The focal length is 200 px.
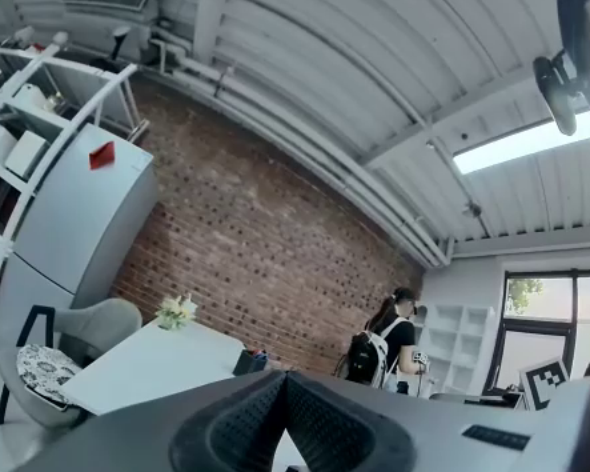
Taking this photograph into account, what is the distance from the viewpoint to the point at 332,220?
87.93 inches

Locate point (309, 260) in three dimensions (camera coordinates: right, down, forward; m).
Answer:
(0.148, 0.245, 2.001)

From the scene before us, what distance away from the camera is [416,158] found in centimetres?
193.3

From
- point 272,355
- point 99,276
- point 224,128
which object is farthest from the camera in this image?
point 224,128

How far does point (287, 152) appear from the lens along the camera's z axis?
2.142 m

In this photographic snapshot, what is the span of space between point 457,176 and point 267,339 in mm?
2553

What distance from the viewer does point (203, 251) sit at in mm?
1559

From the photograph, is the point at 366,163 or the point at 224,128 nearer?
the point at 224,128

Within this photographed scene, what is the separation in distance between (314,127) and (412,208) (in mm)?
1634

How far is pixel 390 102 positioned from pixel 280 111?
969 millimetres

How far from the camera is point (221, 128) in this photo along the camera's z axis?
6.102 feet

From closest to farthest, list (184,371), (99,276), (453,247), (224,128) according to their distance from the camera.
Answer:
(184,371) → (99,276) → (224,128) → (453,247)

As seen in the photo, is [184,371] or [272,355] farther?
[272,355]

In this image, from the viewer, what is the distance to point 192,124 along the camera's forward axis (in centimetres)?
172.9

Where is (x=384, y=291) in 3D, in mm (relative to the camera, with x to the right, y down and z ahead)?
(1162, 686, 2421)

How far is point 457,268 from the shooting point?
8.195 ft

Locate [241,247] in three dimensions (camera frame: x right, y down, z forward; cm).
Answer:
(-46.3, 9.2, 171.4)

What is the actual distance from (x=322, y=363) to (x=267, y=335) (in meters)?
0.733

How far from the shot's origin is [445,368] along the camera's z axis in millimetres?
1737

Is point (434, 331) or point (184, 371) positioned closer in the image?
point (184, 371)

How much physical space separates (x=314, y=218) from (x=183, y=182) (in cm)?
131.2

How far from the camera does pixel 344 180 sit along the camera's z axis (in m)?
2.169

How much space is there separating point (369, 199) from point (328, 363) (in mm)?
1847
